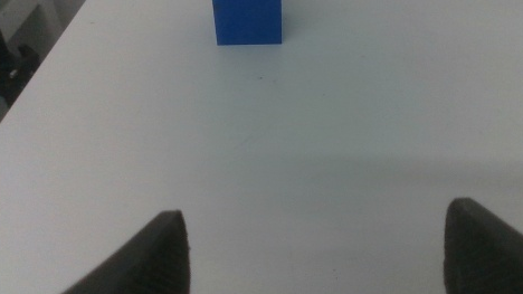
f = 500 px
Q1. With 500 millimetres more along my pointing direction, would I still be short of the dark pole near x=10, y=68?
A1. No.

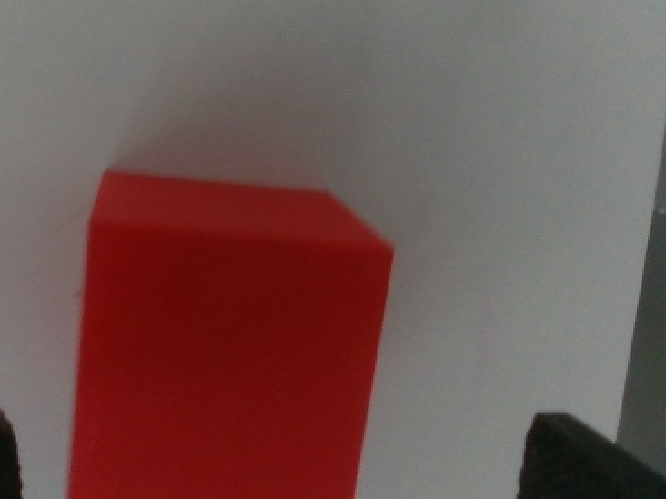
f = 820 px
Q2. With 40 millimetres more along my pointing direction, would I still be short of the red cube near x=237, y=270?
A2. No.

